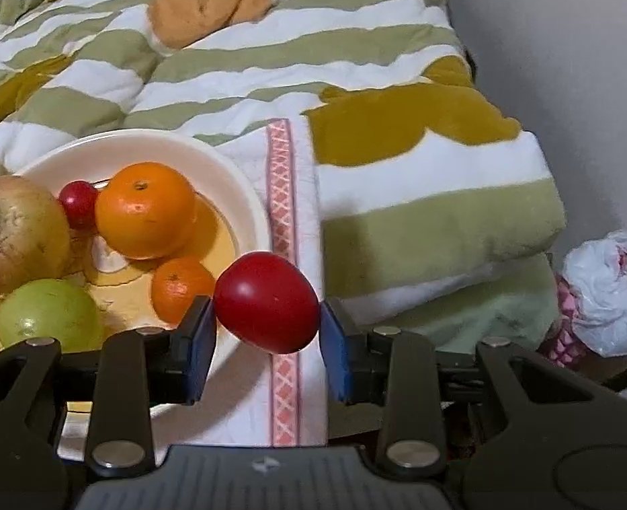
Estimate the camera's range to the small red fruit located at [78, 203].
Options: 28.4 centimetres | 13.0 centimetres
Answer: 28.4 centimetres
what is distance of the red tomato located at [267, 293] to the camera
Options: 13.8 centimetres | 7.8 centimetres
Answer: 13.8 centimetres
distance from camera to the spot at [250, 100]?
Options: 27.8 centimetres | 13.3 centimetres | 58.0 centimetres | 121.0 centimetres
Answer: 58.0 centimetres
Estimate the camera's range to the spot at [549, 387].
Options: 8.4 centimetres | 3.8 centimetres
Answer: 8.4 centimetres
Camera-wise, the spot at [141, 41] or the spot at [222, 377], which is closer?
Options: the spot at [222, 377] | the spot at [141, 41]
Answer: the spot at [222, 377]
